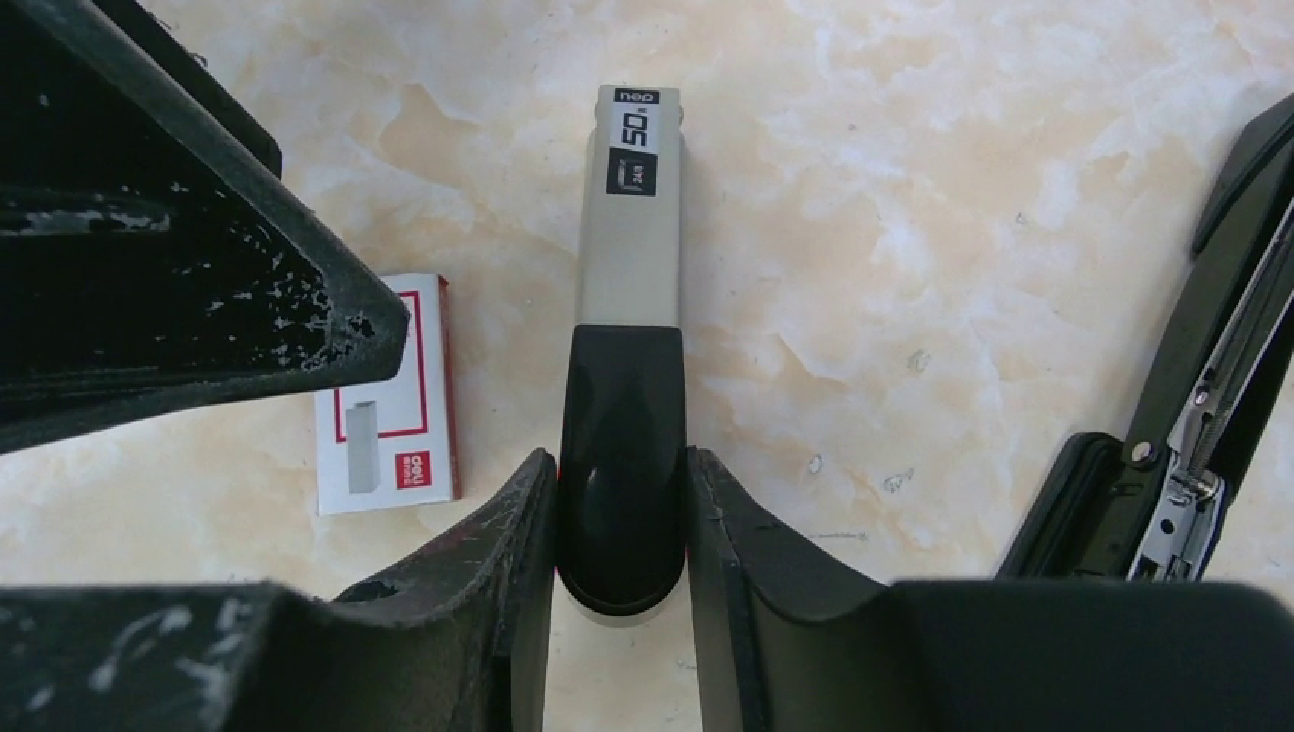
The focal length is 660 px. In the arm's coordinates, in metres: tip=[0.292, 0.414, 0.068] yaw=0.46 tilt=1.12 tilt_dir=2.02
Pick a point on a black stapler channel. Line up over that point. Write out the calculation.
Black stapler channel: pixel (1125, 519)
Going straight down, the gripper lands at: (629, 461)
Gap right in the picture ≈ 0.130 m
Gap up in the picture ≈ -0.012 m
Picture right, in the arm's axes = (cos(yaw), sin(yaw)) = (cos(0.46), sin(0.46)) = (0.896, 0.444)
Picture up, in the arm's axes = (-sin(yaw), cos(yaw)) = (-0.444, 0.896)
Move = gap right * picture right + gap up * picture up = 0.130 * (0.896, 0.444) + (-0.012) * (-0.444, 0.896) = (0.122, 0.047) m
New position = tip + move = (0.292, 0.414) + (0.122, 0.047) = (0.414, 0.461) m
Distance to move = sqrt(0.122^2 + 0.047^2) = 0.131 m
Lined up before moving (within 0.02 m)? 0.131 >= 0.02, so no
